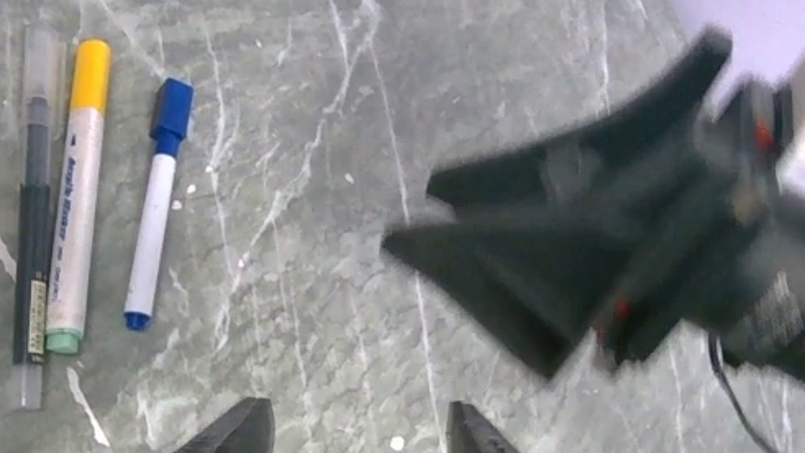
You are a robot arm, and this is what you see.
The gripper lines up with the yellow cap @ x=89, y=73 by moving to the left.
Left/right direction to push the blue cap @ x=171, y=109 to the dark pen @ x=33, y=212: left.
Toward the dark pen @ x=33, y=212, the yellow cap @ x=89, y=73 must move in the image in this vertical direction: down.
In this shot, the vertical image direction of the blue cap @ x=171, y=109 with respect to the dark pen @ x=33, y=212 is up.
